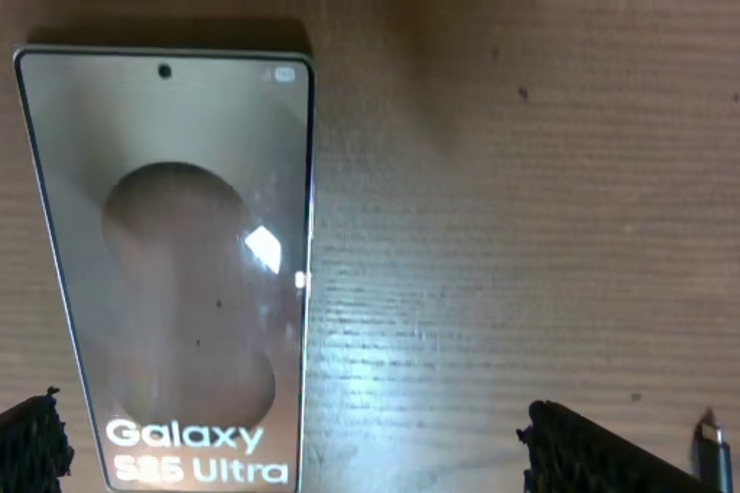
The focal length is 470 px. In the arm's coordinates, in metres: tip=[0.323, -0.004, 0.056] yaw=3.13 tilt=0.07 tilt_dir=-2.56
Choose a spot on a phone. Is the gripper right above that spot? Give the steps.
Phone: at (181, 260)
Where the gripper would land: (293, 293)
Offset right in the picture ≈ -0.034 m
Offset up in the picture ≈ 0.012 m
Picture right, in the arm's axes = (cos(yaw), sin(yaw)) = (cos(3.13), sin(3.13)) = (-1.000, 0.012)
Picture up, in the arm's axes = (-sin(yaw), cos(yaw)) = (-0.012, -1.000)
Move = offset right × picture right + offset up × picture up = -0.034 × (-1.000, 0.012) + 0.012 × (-0.012, -1.000) = (0.034, -0.012) m
Target = tip + move = (0.323, -0.004) + (0.034, -0.012) = (0.357, -0.016) m
Distance to move = √(0.034² + (-0.012)²) = 0.036 m
Lined up (within 0.02 m)? 0.036 ≥ 0.02, so no
